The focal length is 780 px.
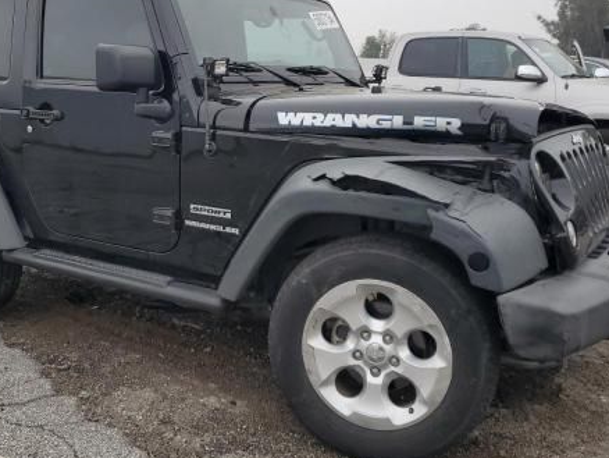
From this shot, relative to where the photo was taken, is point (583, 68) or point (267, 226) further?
point (583, 68)

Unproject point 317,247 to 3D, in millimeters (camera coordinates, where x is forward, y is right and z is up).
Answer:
(3215, 54, -74)

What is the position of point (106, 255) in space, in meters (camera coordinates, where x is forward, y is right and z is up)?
(3.84, -0.98, -0.13)

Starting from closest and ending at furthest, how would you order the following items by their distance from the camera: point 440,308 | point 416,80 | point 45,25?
point 440,308
point 45,25
point 416,80

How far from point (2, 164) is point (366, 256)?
233 cm

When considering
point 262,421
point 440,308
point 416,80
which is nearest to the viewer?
point 440,308

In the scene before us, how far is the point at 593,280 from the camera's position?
9.17 ft

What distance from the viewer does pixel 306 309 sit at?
116 inches

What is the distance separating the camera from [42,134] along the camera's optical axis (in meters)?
3.92

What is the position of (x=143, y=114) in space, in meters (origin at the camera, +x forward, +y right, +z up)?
(3.47, -0.72, 0.51)

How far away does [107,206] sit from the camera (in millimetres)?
3736

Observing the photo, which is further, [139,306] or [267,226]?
[139,306]

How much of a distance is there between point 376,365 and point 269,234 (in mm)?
645

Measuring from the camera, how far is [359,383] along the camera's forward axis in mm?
3035

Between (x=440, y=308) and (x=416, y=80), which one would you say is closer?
(x=440, y=308)

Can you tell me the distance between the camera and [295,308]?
2961 millimetres

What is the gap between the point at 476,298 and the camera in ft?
8.99

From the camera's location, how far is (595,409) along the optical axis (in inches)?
136

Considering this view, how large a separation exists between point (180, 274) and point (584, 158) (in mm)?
1878

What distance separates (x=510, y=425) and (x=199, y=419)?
1299 millimetres

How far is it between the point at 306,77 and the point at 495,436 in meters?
1.92

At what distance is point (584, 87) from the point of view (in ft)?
29.0

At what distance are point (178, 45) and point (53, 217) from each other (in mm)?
1181
